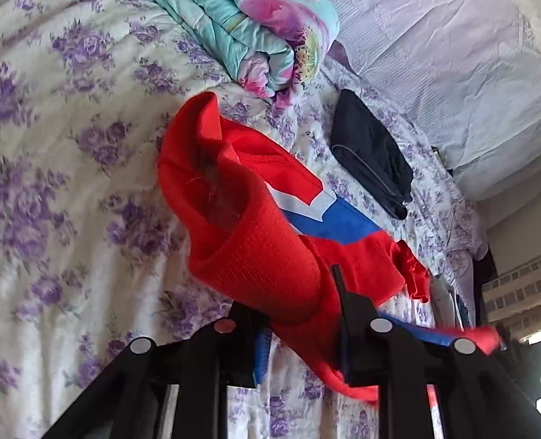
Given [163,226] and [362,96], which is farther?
[362,96]

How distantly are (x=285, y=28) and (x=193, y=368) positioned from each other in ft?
1.183

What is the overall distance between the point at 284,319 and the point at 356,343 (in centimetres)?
2.5

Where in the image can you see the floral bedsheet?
(35, 181)

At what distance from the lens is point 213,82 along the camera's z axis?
0.295 m

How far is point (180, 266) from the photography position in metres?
0.192

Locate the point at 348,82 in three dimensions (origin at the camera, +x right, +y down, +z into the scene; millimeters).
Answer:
(198, -359, 635)

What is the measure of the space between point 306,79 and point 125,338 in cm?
35.6

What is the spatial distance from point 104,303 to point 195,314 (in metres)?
0.065

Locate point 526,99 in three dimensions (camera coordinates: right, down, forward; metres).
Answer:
(0.794, -0.374, 0.514)

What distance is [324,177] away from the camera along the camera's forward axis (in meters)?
0.419

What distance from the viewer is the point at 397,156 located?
60.2 centimetres

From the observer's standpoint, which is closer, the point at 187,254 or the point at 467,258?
the point at 187,254

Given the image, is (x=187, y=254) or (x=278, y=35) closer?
(x=187, y=254)

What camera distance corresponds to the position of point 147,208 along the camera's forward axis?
0.634ft

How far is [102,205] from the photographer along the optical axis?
16.9 cm

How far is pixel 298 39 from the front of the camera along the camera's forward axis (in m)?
0.295

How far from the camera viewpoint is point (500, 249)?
0.885m
